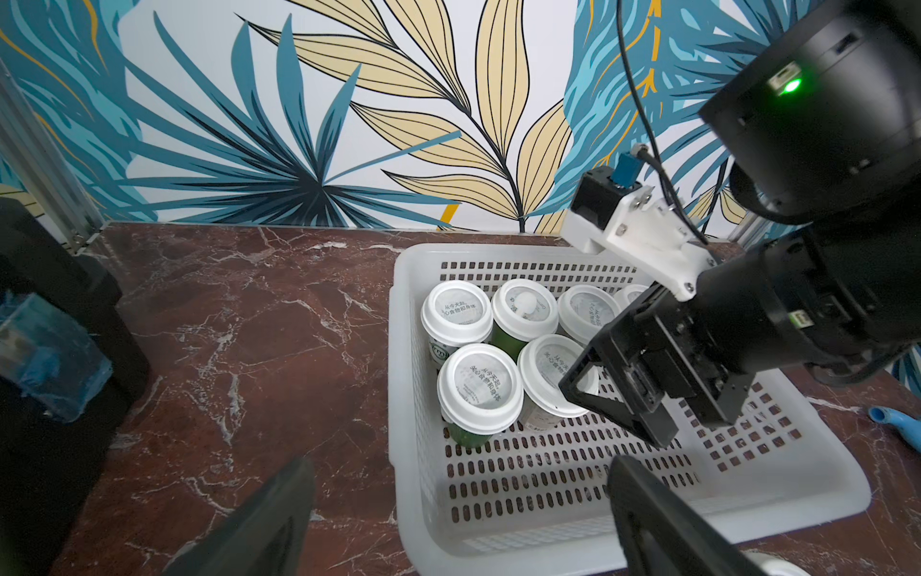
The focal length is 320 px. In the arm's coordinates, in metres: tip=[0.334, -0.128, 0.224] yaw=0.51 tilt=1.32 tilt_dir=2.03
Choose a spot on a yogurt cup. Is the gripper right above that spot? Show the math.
Yogurt cup: at (455, 306)
Where the gripper would land: (418, 557)
Offset right in the picture ≈ 0.023 m
Offset up in the picture ≈ 0.192 m
Picture right, in the arm's axes = (cos(yaw), sin(yaw)) = (cos(0.51), sin(0.51)) = (0.873, 0.488)
Picture up, in the arm's axes = (-sin(yaw), cos(yaw)) = (-0.488, 0.873)
Move = offset right · picture right + offset up · picture up = 0.023 · (0.873, 0.488) + 0.192 · (-0.488, 0.873) = (-0.074, 0.179) m
New position = tip + move = (0.334, -0.128) + (-0.074, 0.179) = (0.260, 0.051) m
Distance to move = √((-0.074)² + 0.179²) = 0.194 m
Lined up (within 0.02 m)? 0.194 ≥ 0.02, so no
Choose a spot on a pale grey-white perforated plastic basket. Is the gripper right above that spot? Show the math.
Pale grey-white perforated plastic basket: at (503, 509)
Where the gripper would land: (418, 557)
Offset right in the picture ≈ 0.080 m
Offset up in the picture ≈ 0.050 m
Picture right, in the arm's axes = (cos(yaw), sin(yaw)) = (cos(0.51), sin(0.51)) = (0.873, 0.488)
Picture up, in the arm's axes = (-sin(yaw), cos(yaw)) = (-0.488, 0.873)
Move = offset right · picture right + offset up · picture up = 0.080 · (0.873, 0.488) + 0.050 · (-0.488, 0.873) = (0.045, 0.083) m
New position = tip + move = (0.334, -0.128) + (0.045, 0.083) = (0.379, -0.045) m
Distance to move = √(0.045² + 0.083²) = 0.094 m
Lined up (within 0.02 m)? 0.094 ≥ 0.02, so no
